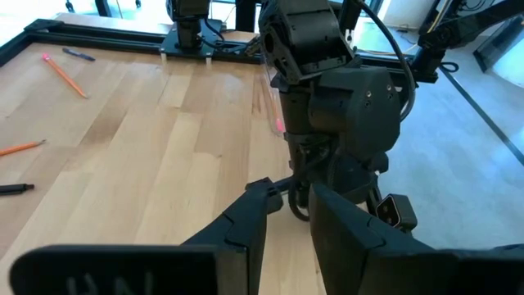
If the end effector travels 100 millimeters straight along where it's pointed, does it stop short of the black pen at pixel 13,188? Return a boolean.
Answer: True
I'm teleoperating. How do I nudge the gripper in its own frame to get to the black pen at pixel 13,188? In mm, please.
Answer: Left: 356 millimeters, down: 118 millimeters and forward: 223 millimeters.
